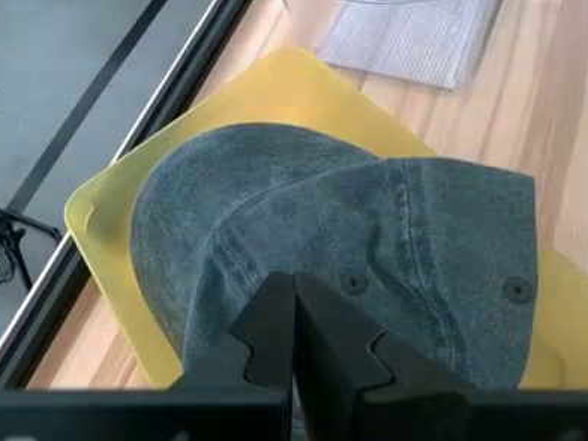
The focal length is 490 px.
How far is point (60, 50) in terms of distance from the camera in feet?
6.055

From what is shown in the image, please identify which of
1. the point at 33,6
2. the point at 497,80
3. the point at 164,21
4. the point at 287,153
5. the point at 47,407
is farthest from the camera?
the point at 33,6

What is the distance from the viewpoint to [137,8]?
6.171 feet

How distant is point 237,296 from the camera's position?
0.687 feet

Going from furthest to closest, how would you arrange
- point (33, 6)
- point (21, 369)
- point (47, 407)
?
1. point (33, 6)
2. point (21, 369)
3. point (47, 407)

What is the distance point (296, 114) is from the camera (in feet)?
1.102

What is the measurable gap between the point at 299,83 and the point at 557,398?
30.7 centimetres

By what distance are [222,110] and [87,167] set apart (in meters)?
1.375

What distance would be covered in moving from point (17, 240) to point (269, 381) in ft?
4.040

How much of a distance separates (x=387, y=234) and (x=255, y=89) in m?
0.161

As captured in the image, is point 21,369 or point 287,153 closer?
point 287,153

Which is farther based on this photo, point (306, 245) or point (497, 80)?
point (497, 80)

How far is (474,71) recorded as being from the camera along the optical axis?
365 millimetres

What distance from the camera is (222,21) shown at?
1.382ft

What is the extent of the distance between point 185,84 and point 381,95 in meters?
0.158

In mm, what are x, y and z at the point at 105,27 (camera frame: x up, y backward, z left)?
(772, -1861, 756)

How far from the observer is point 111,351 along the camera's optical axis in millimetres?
309

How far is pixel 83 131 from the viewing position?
1611 millimetres

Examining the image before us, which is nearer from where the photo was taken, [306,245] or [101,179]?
[306,245]

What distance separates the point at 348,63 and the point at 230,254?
0.766ft

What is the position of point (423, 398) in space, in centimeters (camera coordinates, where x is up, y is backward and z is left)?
(-1.5, -4.4, -1.1)

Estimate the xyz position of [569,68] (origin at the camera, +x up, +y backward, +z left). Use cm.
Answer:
(10.6, -35.4, -19.0)

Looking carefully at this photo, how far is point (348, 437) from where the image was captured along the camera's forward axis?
65 mm
